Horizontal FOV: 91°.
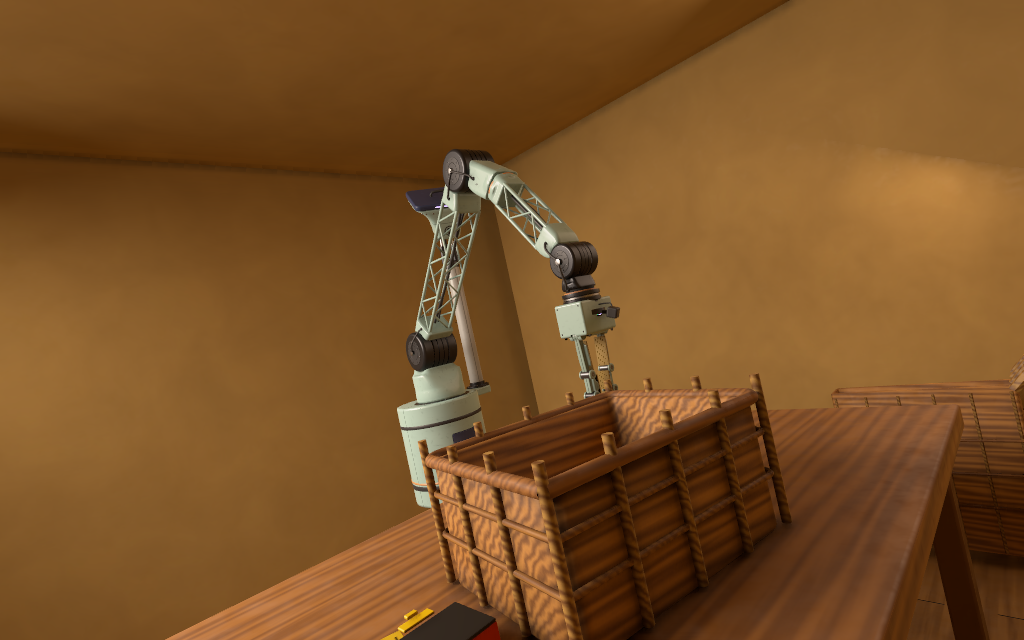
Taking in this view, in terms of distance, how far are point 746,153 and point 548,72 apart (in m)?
1.034

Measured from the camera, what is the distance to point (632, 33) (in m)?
2.223

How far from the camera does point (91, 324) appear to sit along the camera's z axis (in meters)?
2.184

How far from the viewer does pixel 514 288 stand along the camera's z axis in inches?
145.44

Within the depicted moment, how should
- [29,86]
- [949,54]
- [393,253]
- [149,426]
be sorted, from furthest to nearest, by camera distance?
1. [393,253]
2. [149,426]
3. [949,54]
4. [29,86]

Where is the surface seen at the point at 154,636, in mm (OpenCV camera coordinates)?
(-1532, 1356, 2161)

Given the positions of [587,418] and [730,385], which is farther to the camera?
[730,385]

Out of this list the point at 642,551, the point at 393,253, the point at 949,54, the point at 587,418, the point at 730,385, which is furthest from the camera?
the point at 393,253

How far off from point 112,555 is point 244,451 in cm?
62.0

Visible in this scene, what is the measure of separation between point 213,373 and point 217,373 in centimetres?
1.7

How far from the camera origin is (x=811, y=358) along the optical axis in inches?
93.51

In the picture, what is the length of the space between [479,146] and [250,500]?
2.357m

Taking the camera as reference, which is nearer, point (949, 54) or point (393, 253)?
point (949, 54)

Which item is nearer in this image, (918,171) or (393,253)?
(918,171)

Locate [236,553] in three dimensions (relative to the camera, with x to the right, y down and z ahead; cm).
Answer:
(-131.9, 111.8, 241.5)

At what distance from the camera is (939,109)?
1.938 m

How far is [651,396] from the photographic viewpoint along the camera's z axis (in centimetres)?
102.2

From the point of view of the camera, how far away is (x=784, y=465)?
3.577ft

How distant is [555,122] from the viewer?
9.984ft

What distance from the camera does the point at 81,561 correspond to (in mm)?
2044

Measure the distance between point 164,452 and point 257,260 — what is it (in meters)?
1.028

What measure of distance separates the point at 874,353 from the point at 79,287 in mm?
3457

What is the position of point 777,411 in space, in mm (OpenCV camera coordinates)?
(799, 275, 1518)
